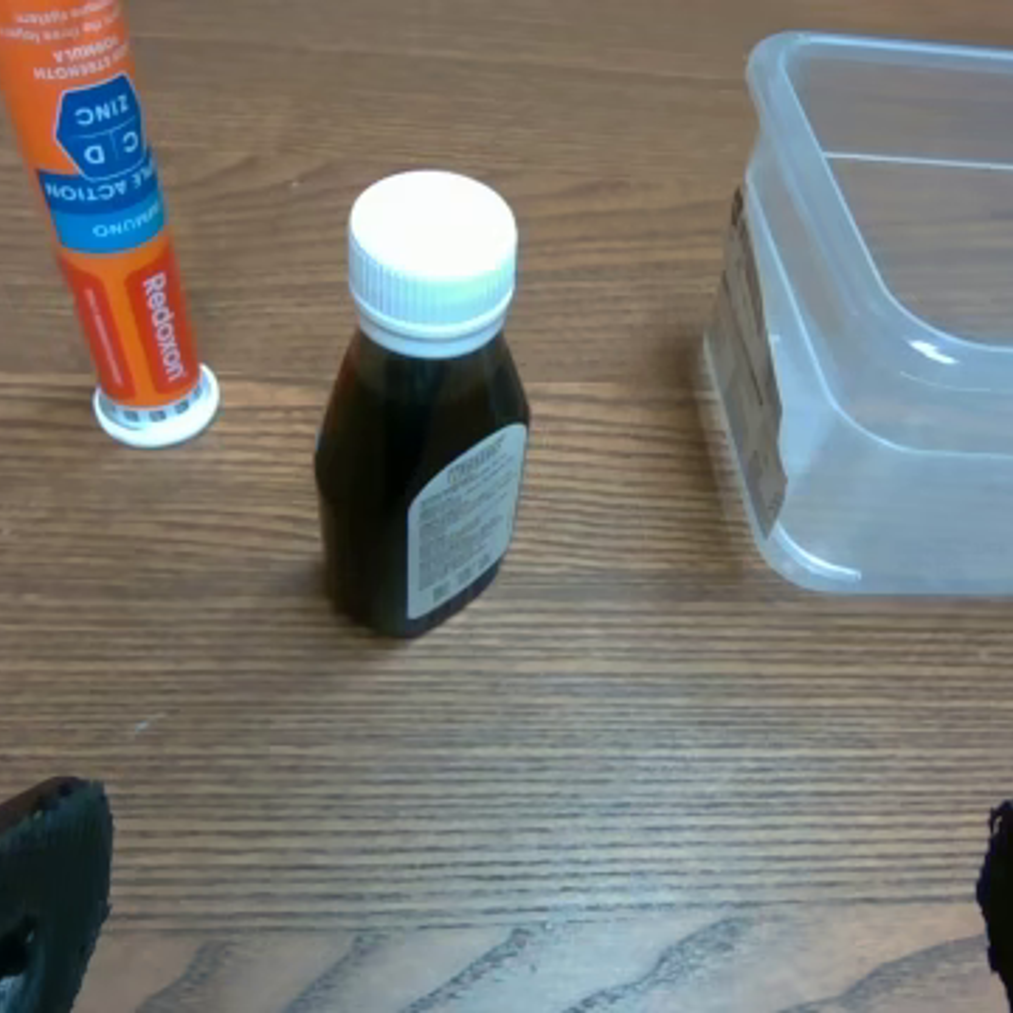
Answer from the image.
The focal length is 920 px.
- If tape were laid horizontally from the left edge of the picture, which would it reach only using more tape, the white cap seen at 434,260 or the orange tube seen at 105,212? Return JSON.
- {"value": "the white cap"}
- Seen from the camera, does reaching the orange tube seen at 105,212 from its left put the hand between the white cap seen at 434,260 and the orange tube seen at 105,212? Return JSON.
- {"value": "no"}
